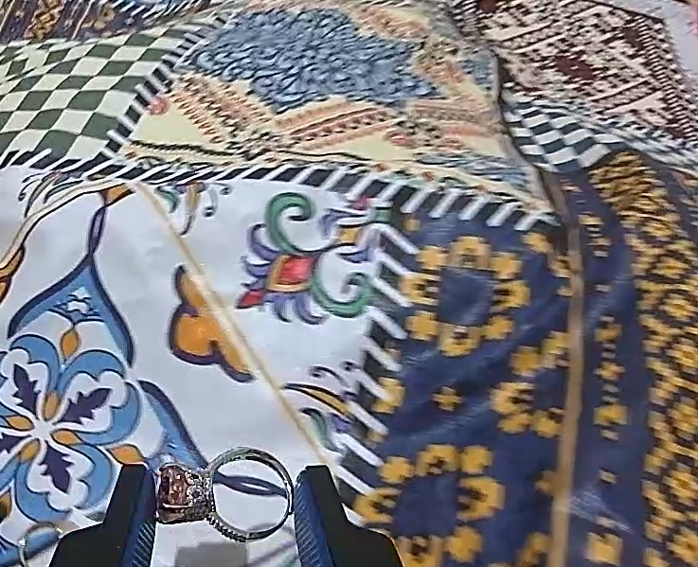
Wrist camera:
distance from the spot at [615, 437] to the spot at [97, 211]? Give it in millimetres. 177 millimetres
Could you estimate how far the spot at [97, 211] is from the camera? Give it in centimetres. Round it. 19 centimetres
